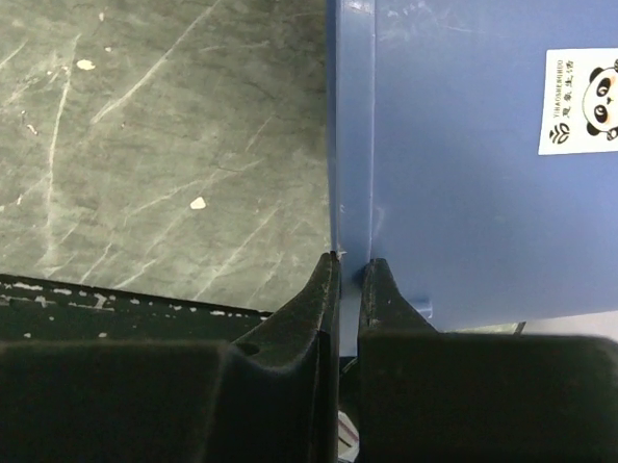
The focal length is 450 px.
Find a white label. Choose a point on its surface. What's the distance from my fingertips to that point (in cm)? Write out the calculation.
Where the fingertips would meet: at (359, 268), depth ≈ 14.9 cm
White label: at (596, 77), depth ≈ 13.3 cm
Forward = object depth - fingertip depth = 13.3 - 14.9 = -1.6 cm
Right of the fingertips ≈ 7.1 cm
Down from the fingertips ≈ -5.8 cm
Straight-line distance = √(forward² + right² + down²) = √((-1.6)² + 7.1² + (-5.8)²) = 9.3 cm
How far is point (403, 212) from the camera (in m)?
0.137
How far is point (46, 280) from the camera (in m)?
0.280
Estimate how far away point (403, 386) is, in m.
0.032
